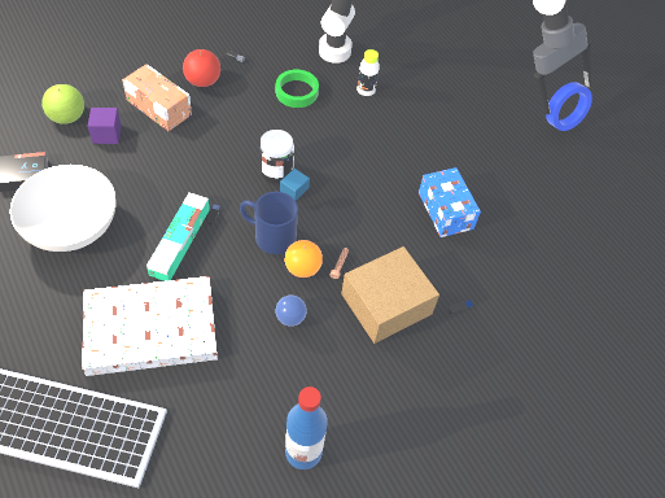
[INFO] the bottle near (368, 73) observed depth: 160 cm
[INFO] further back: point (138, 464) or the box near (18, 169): the box near (18, 169)
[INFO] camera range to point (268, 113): 161 cm
